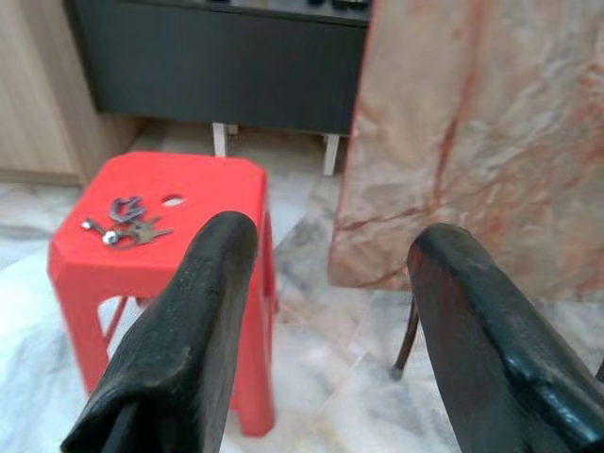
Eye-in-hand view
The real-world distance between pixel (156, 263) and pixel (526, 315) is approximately 48 cm.
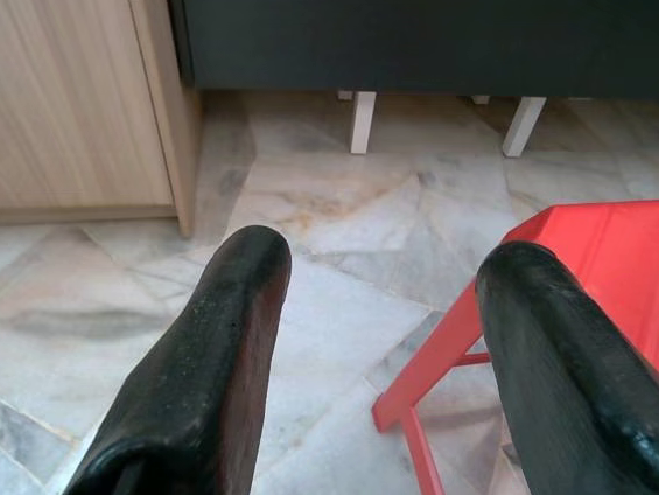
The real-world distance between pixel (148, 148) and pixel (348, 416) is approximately 51 cm.
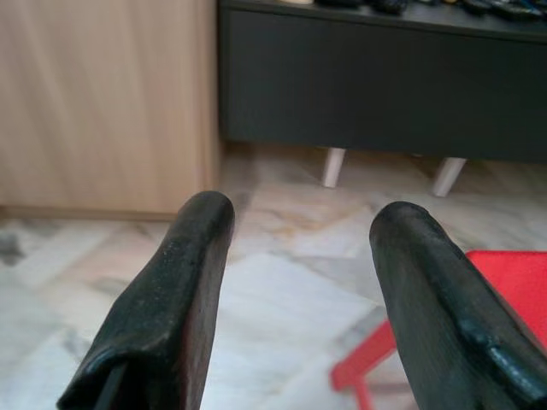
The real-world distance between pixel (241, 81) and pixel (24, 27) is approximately 43 cm.
